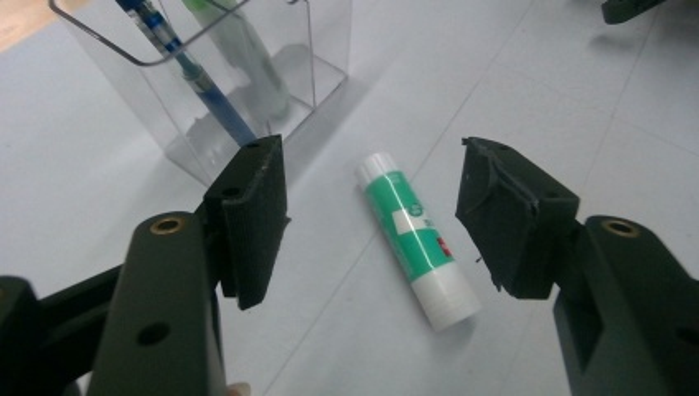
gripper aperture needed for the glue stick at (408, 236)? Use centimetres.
2.4 centimetres
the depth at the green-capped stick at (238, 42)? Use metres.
0.146 metres
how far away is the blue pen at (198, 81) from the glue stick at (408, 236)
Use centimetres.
11.7 centimetres
